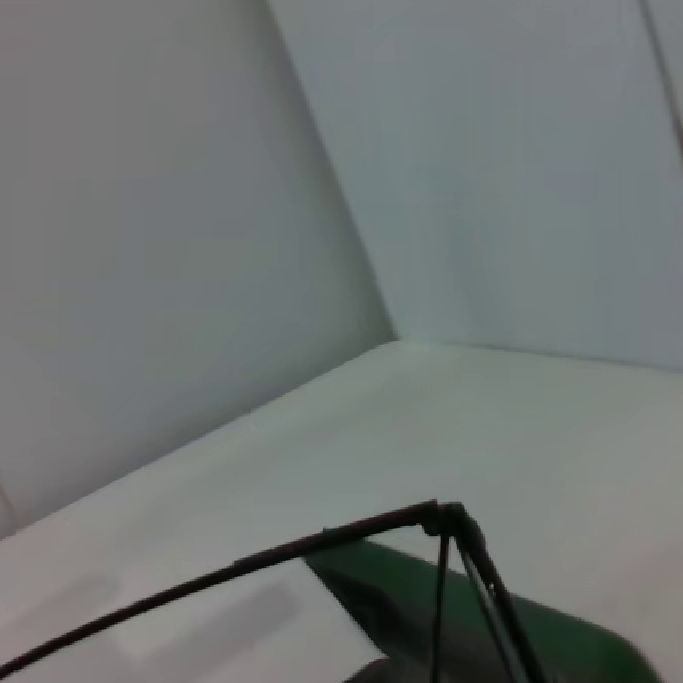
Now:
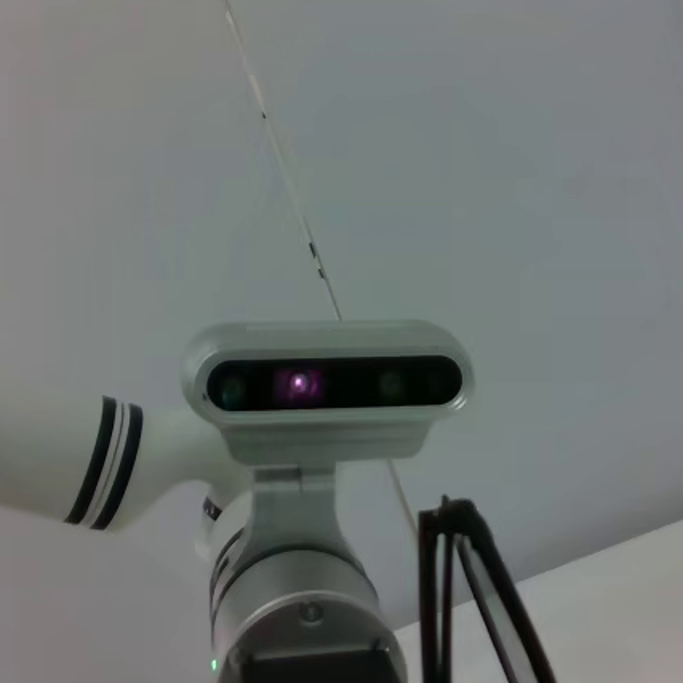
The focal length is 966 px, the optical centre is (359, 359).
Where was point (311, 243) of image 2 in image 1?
out of view
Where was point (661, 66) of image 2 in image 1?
[178, 0]
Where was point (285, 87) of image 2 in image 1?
out of view
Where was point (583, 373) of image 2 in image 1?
[136, 295]
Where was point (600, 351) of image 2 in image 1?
[151, 272]
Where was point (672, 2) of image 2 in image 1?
out of view
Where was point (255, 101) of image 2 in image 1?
out of view
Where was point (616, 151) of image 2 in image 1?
[145, 79]
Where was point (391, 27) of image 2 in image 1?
out of view
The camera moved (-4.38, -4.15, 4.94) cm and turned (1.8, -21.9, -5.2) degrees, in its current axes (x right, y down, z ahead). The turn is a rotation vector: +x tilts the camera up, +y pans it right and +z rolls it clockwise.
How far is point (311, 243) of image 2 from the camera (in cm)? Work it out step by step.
Match in image 1: out of view, so can't triangulate
Depth by eye ≈ 71.8 cm
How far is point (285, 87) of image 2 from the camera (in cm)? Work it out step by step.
Match in image 1: out of view, so can't triangulate
Depth by eye ≈ 69.9 cm
